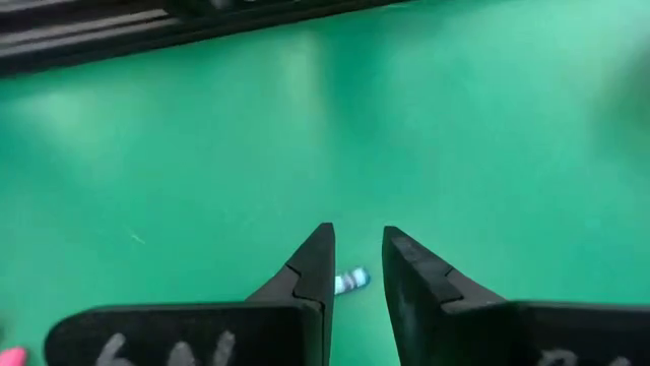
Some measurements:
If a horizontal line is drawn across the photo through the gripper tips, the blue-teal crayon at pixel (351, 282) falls below it.
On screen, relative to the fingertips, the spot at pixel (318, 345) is lower.
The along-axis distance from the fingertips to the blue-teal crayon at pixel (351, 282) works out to 1.9 in.
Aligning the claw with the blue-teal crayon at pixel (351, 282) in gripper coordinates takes 0.1 in to the right and 2.1 in down.
